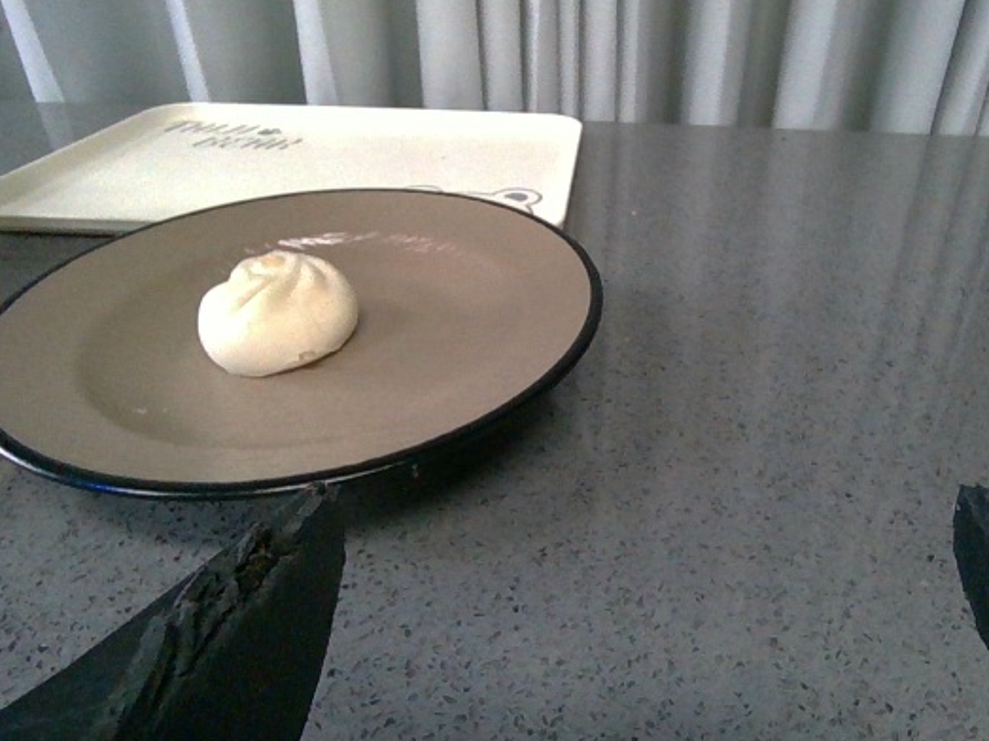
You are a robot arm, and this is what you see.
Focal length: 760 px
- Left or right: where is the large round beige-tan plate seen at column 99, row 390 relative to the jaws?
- left
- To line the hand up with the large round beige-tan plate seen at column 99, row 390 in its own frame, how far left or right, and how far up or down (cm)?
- left 17.0cm and down 7.4cm
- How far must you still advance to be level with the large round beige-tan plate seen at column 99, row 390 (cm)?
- approx. 13.6cm
